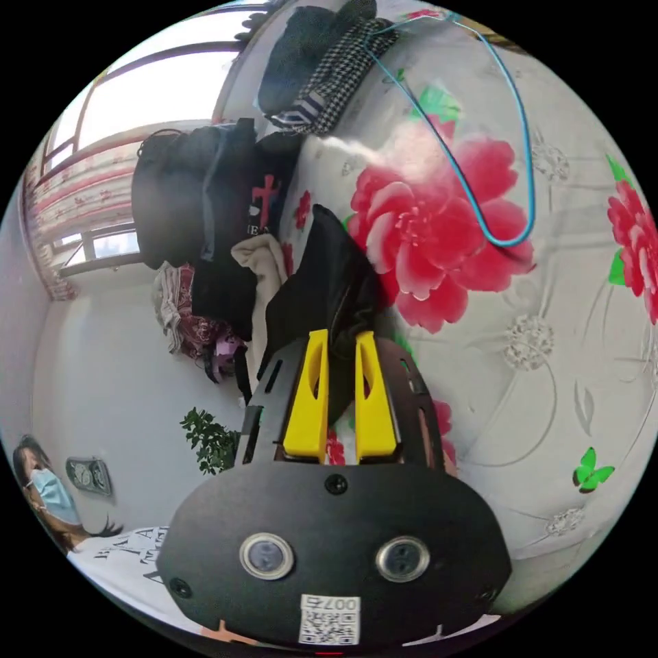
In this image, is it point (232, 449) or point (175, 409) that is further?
point (175, 409)

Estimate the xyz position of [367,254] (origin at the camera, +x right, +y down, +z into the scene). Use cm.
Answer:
(3.6, -8.3, 18.2)

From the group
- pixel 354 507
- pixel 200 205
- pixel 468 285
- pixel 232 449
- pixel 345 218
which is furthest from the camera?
pixel 232 449

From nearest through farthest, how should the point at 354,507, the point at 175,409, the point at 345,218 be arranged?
the point at 354,507 < the point at 345,218 < the point at 175,409

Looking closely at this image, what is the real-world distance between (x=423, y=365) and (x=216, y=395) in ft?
4.708

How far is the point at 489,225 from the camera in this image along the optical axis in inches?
3.22

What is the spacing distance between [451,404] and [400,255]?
0.124 metres

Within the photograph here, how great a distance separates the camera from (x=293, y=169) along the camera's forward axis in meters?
0.338

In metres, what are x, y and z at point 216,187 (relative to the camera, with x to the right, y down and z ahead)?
(-0.240, -0.313, 0.289)

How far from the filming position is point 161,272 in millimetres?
1018

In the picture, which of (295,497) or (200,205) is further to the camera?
(200,205)

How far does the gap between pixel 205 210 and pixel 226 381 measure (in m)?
1.221

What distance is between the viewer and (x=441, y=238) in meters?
0.113

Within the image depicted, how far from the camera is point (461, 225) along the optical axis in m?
0.098

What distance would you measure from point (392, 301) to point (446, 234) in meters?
0.071

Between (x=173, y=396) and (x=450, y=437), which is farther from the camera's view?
(x=173, y=396)

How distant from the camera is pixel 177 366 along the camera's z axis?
1.152 m

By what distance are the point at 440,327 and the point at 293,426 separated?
0.380 ft

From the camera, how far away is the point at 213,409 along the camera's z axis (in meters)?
1.151

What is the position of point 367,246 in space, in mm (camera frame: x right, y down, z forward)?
(37, -92, 181)

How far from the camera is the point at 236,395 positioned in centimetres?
125.6

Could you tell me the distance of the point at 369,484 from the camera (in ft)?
0.144

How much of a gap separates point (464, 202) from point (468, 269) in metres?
0.047
